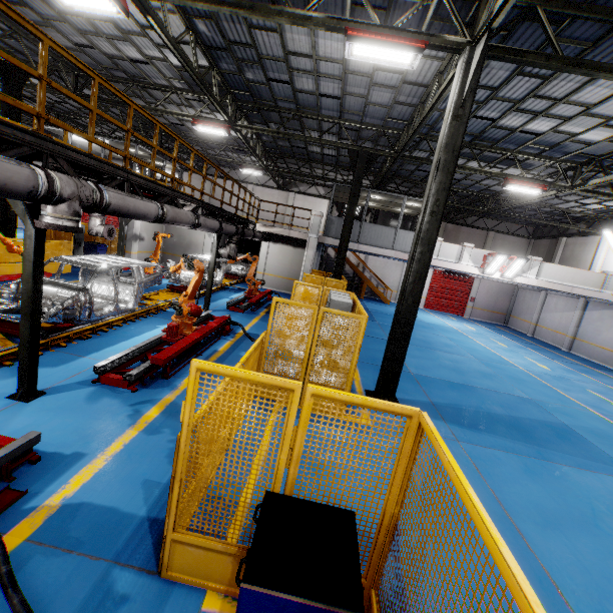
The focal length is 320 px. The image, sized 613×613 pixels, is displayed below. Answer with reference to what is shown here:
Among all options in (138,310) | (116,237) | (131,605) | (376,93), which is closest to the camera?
(131,605)

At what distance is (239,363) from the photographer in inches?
189

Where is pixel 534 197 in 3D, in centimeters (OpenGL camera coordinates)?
(1162, 556, -1642)

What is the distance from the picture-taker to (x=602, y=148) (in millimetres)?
12186

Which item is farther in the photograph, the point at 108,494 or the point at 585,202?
the point at 585,202

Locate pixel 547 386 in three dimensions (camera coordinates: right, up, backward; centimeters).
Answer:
(941, -310, -1261)

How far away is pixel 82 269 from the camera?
386 inches

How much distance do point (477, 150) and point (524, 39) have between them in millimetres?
7524

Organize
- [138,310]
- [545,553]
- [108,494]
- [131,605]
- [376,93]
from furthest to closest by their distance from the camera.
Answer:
[376,93] → [138,310] → [545,553] → [108,494] → [131,605]

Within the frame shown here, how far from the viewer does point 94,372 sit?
20.2 feet

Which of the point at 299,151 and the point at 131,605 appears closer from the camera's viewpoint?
the point at 131,605

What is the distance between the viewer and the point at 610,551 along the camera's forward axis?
4668mm

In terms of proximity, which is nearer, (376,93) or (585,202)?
(376,93)

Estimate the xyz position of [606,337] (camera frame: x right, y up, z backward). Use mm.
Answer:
(18167, -1838, -19552)

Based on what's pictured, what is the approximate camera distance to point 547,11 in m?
6.58

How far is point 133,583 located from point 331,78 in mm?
13298

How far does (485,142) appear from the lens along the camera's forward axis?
539 inches

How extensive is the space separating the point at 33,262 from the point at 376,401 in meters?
5.51

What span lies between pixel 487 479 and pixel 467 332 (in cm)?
1780

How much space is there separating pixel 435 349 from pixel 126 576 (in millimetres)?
14180

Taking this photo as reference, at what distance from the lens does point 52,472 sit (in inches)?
159

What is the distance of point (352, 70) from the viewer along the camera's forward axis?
10.3 meters

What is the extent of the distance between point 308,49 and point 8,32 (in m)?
11.3
